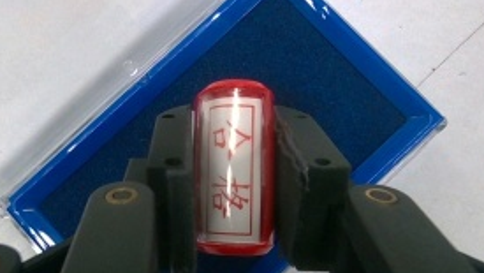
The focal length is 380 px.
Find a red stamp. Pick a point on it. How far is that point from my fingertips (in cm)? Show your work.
Where the fingertips would meet: pixel (221, 159), depth ≈ 10.8 cm
Red stamp: pixel (233, 166), depth ≈ 10.2 cm
Forward = object depth - fingertip depth = 10.2 - 10.8 = -0.6 cm
Right of the fingertips ≈ 0.3 cm
Down from the fingertips ≈ 0.2 cm
Straight-line distance = √(forward² + right² + down²) = √((-0.6)² + 0.3² + 0.2²) = 0.7 cm
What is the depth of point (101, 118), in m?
0.132
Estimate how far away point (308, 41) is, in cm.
13.4
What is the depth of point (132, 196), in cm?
8.0
